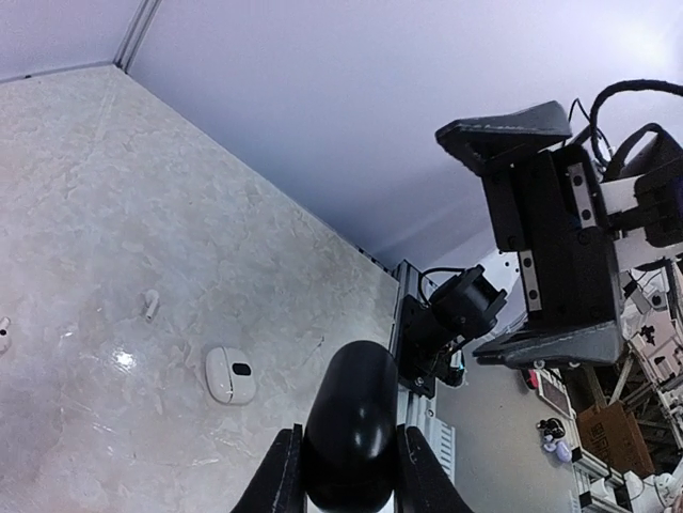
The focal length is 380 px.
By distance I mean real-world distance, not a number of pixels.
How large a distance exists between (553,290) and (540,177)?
2.50 inches

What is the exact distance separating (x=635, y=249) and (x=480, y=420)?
446mm

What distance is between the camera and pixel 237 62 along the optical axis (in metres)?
0.62

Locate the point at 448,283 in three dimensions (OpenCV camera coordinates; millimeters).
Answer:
(146, 36, 505)

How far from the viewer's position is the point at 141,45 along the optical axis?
2.061ft

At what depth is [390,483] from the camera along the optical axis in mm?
74

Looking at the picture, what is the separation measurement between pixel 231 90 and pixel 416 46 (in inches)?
13.76

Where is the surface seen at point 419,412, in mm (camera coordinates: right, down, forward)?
(100, 200, 455)

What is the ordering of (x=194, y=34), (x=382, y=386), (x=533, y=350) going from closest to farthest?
(x=382, y=386)
(x=533, y=350)
(x=194, y=34)

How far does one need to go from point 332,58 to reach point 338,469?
64.5 centimetres

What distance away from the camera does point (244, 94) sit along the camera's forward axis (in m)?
0.65

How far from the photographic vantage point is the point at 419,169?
0.65 meters

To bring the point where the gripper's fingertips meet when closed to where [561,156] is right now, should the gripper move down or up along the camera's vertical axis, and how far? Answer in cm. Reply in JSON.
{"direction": "up", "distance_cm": 10.8}

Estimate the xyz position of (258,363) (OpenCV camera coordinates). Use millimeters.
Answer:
(-85, 108, 365)

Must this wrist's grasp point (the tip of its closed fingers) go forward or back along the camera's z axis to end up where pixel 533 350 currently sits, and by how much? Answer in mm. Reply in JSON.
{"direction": "forward", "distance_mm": 44}

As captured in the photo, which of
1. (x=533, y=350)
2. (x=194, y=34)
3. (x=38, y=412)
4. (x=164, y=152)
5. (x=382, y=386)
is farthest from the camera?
(x=194, y=34)

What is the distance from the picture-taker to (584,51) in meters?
0.48

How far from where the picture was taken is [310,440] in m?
0.08

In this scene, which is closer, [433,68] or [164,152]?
[164,152]

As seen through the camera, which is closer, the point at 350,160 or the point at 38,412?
the point at 38,412

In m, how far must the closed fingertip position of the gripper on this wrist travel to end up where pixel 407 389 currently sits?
0.41

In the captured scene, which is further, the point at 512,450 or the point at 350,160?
the point at 350,160

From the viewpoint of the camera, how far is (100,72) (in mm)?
535

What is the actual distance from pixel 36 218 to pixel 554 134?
43.7 centimetres

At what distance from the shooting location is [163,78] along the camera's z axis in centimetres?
65.7

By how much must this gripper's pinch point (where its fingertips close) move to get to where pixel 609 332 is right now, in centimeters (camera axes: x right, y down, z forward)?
(12.9, -1.4, 5.5)

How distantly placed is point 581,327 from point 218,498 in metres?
0.28
